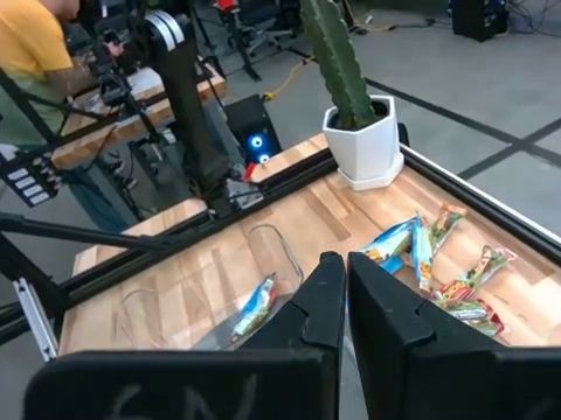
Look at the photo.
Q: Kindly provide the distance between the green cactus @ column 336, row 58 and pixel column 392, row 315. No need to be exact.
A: around 60 cm
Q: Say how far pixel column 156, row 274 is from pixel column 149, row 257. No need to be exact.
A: around 5 cm
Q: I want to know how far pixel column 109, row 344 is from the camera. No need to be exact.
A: around 66 cm
